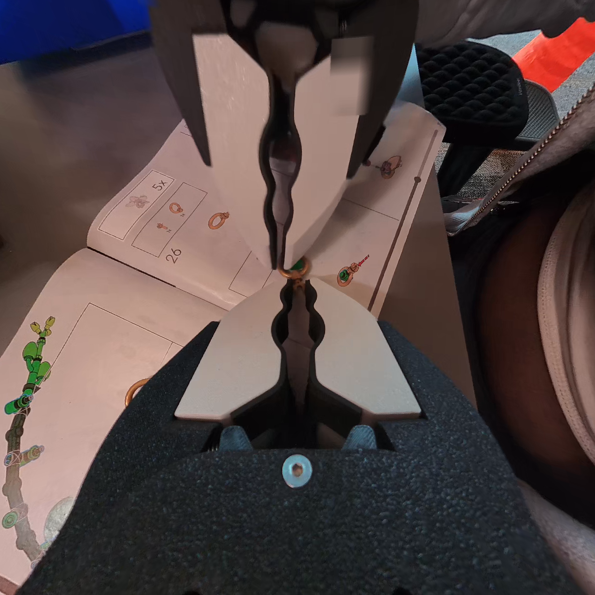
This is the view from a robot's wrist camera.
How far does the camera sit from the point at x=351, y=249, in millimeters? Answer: 159 millimeters
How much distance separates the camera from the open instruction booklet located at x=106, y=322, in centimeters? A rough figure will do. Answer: 14 centimeters
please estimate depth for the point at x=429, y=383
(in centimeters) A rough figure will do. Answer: 7 centimeters
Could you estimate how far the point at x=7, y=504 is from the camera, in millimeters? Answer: 115 millimeters
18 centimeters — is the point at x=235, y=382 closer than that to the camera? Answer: yes
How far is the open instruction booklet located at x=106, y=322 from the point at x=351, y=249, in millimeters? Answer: 149 millimeters
